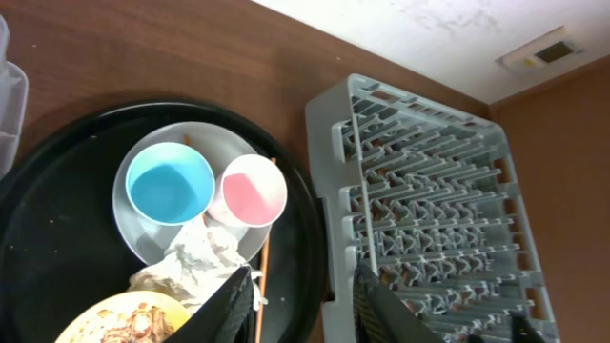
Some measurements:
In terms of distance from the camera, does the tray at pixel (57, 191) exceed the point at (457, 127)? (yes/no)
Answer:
no
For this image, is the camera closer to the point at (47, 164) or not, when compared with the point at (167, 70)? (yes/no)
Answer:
yes
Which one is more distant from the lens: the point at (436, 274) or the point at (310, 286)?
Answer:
the point at (436, 274)
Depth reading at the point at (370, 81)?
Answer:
47.5 cm
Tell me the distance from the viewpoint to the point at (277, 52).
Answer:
51.9 cm
